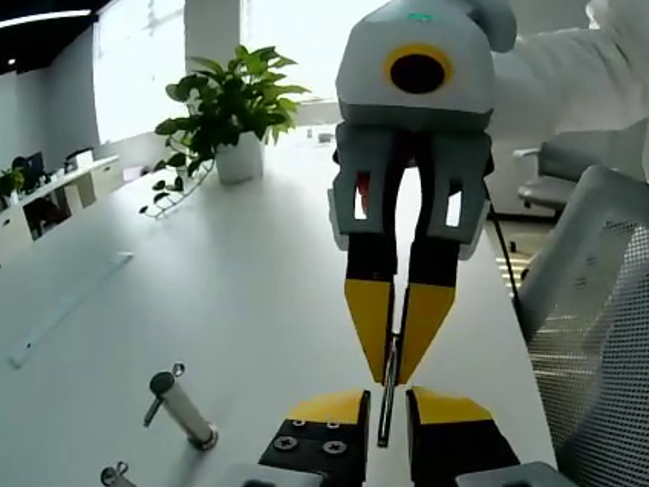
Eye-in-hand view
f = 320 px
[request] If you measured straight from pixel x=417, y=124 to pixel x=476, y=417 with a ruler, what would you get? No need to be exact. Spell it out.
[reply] thirteen centimetres
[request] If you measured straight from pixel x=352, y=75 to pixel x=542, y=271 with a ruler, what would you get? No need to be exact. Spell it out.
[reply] twenty-six centimetres
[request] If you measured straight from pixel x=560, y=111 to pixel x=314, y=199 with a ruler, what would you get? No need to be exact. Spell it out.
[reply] forty-eight centimetres
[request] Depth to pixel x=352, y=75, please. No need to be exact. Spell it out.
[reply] thirteen centimetres
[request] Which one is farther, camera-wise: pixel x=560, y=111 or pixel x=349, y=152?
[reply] pixel x=560, y=111
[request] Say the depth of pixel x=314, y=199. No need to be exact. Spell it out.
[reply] sixty-three centimetres
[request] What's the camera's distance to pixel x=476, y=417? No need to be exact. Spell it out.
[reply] eight centimetres
